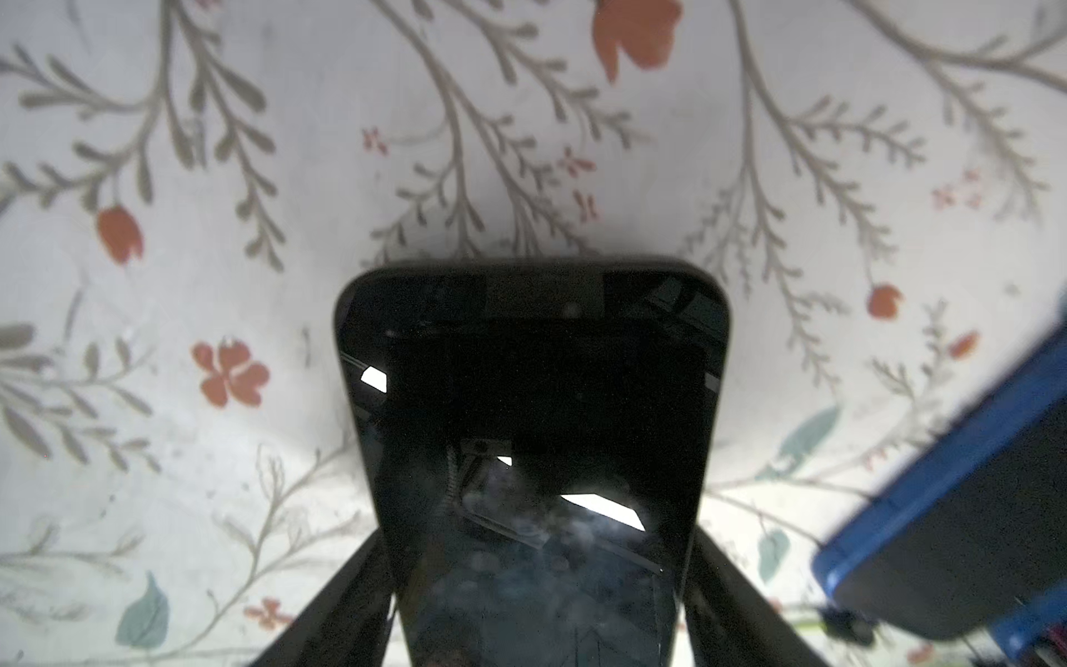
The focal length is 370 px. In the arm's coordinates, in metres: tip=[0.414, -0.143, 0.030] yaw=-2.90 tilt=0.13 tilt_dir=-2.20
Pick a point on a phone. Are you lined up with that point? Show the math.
Phone: pixel (513, 482)
Going straight down, the gripper lands at: (532, 545)
Error right in the picture ≈ -0.004 m
Error up in the picture ≈ 0.026 m
Picture right, in the arm's axes = (cos(yaw), sin(yaw)) = (cos(-2.90), sin(-2.90)) = (-0.971, -0.239)
Picture up, in the arm's axes = (-sin(yaw), cos(yaw)) = (0.239, -0.971)
Move = error right × picture right + error up × picture up = -0.004 × (-0.971, -0.239) + 0.026 × (0.239, -0.971) = (0.010, -0.024) m
Goal = tip + move = (0.414, -0.143) + (0.010, -0.024) = (0.424, -0.167) m
Distance to move = √(0.010² + (-0.024)²) = 0.026 m
Lined up (within 0.02 m)? 0.026 ≥ 0.02, so no
